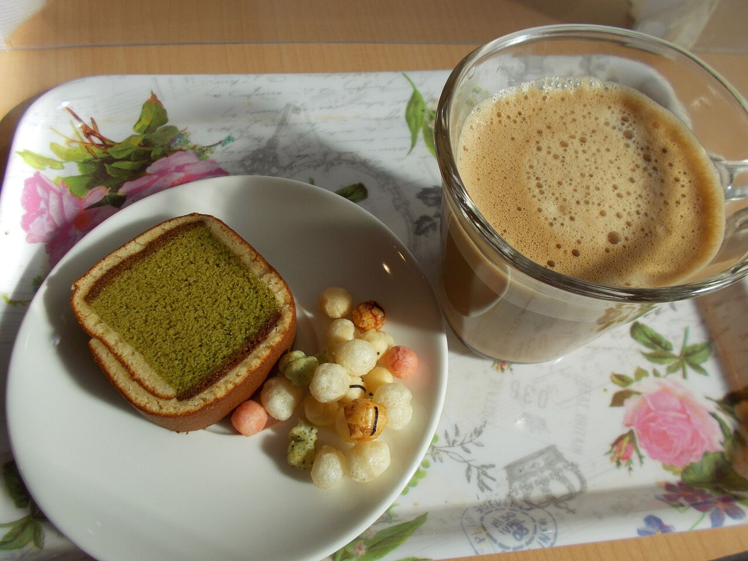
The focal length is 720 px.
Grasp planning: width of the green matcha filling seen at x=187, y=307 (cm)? About 4.6 centimeters across.
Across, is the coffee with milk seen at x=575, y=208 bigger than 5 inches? no
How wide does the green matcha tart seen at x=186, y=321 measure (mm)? Just about 59 millimeters.
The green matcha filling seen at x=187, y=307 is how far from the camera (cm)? Somewhere near 19.4 centimeters.
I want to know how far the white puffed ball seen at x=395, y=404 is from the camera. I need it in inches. Maybe 7.1 inches.
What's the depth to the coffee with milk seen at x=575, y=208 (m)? Somewhere near 0.178 meters.
